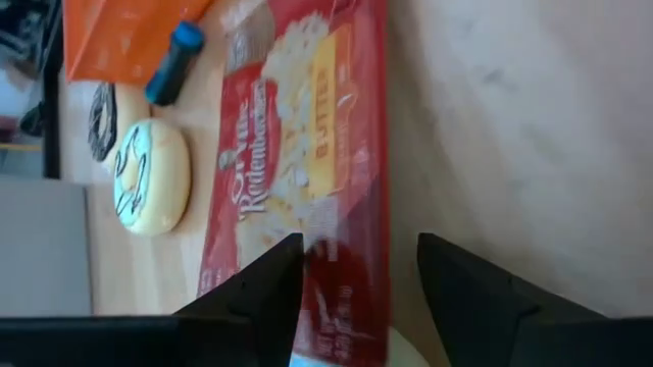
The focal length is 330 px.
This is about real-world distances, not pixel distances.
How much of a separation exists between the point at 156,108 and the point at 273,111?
0.19m

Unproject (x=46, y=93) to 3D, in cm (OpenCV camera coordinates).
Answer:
(-45.7, -15.1, 52.8)

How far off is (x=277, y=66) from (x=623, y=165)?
11.9 centimetres

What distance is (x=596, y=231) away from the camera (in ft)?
0.28

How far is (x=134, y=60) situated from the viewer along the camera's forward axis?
23.7 cm

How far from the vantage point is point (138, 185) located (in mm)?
219

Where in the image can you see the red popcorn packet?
[296,153]

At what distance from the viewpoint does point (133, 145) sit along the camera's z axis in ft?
0.74

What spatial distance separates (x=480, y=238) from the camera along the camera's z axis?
0.10m

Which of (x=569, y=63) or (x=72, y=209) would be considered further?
(x=72, y=209)

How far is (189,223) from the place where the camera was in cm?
22.8

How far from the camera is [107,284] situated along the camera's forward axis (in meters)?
0.34

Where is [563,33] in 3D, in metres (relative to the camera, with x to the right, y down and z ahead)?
(0.066, -0.043, 0.092)

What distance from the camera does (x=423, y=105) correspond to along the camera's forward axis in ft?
0.39

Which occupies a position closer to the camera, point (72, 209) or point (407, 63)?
point (407, 63)

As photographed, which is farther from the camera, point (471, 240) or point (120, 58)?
point (120, 58)

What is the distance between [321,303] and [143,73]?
239mm

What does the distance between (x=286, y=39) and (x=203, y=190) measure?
0.404 feet
